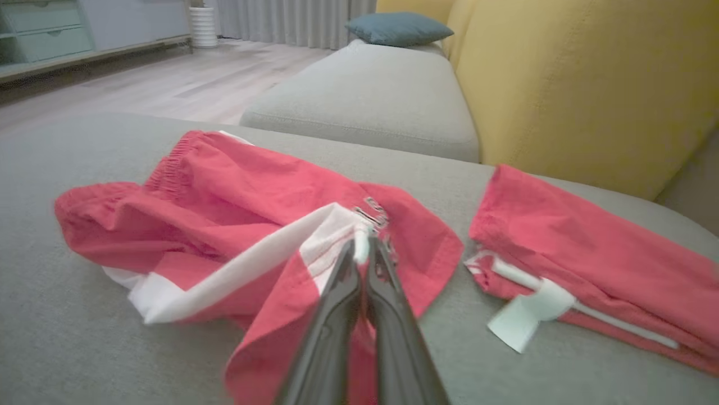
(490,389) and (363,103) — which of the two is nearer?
(490,389)

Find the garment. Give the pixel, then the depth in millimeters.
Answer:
[235, 208], 220 millimeters

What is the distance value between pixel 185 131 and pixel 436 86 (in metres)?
0.696

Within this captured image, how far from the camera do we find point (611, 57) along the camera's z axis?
1.256 feet

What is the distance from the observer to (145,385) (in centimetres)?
15.7

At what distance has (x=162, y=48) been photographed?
2728 mm

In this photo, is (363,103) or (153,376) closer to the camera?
(153,376)

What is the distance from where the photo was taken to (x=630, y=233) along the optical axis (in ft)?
0.757

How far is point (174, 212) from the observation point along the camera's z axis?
7.20 inches

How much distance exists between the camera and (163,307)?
0.509 feet

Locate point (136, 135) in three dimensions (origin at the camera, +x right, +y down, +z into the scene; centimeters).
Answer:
(-32.2, -12.9, 39.0)

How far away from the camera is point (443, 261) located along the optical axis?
0.215 m

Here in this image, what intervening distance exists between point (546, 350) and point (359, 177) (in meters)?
0.238

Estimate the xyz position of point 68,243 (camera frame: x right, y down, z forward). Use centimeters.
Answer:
(-19.3, 1.2, 17.6)

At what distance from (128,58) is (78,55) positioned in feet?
2.542

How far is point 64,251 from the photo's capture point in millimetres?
218

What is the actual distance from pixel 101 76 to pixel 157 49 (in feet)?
3.371

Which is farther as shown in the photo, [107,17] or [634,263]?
[107,17]
